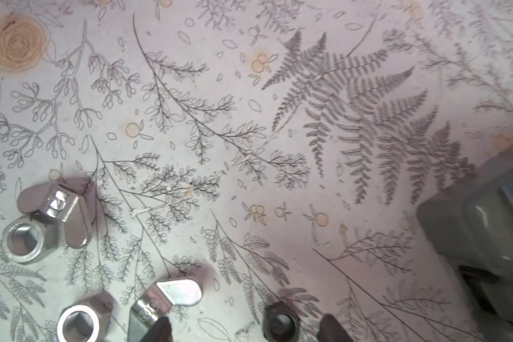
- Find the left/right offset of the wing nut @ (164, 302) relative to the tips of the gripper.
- Left by 4.4 cm
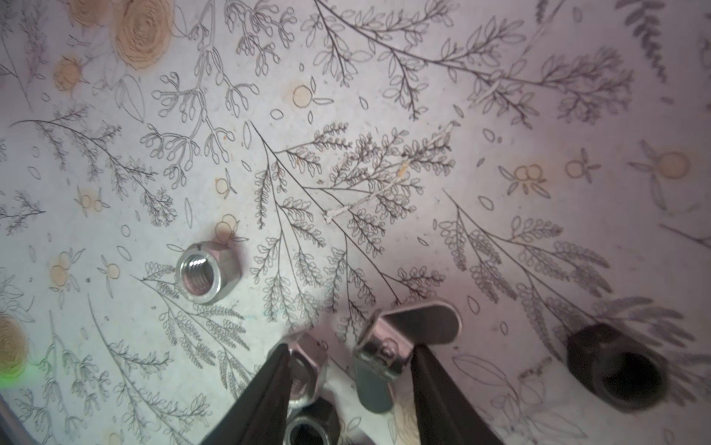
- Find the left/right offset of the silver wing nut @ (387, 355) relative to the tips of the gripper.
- Right by 1.4 cm
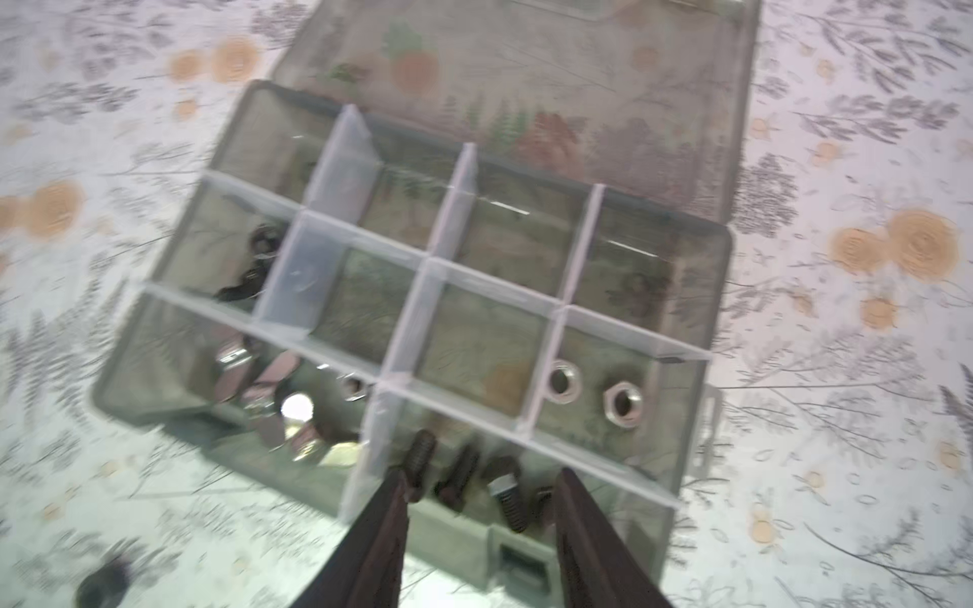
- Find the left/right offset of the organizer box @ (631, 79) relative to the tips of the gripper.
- Right by 11.5 cm
